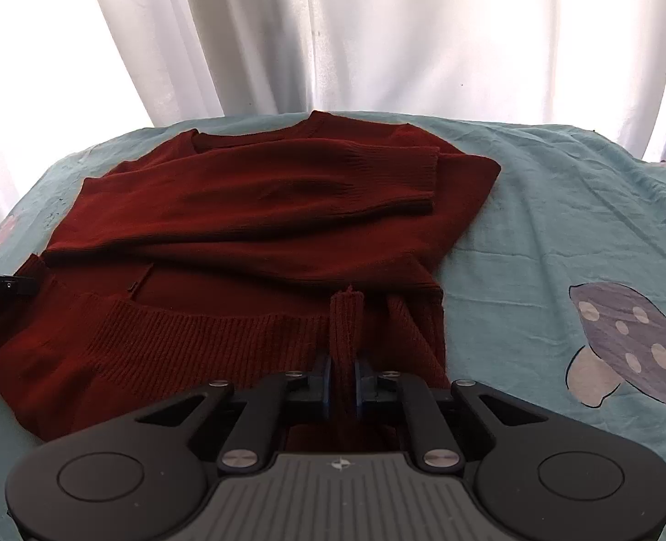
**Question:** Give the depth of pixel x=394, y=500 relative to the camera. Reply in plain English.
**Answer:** About 4.6 centimetres.

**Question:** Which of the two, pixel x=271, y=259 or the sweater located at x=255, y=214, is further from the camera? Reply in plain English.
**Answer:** Probably the sweater located at x=255, y=214.

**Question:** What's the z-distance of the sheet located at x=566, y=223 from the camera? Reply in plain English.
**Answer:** Its depth is about 21.8 centimetres.

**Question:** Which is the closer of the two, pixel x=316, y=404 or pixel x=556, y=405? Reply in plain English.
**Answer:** Pixel x=316, y=404 is closer to the camera.

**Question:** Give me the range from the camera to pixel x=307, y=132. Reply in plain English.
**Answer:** Its depth is about 36.7 centimetres.

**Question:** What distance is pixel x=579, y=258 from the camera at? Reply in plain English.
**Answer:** Around 19.6 centimetres.

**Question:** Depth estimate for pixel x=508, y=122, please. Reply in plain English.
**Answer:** Roughly 43.5 centimetres.

